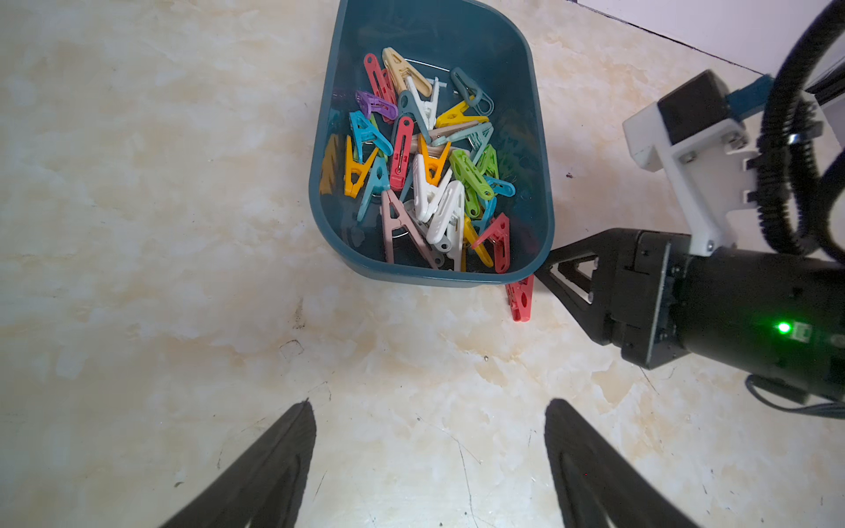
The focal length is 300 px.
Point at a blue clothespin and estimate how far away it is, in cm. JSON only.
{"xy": [365, 133], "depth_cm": 23.6}
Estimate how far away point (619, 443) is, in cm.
23.7
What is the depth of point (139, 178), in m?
0.21
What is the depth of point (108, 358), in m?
0.17
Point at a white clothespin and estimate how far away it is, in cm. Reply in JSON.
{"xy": [427, 193], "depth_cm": 22.1}
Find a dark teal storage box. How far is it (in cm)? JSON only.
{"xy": [447, 34], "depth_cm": 28.4}
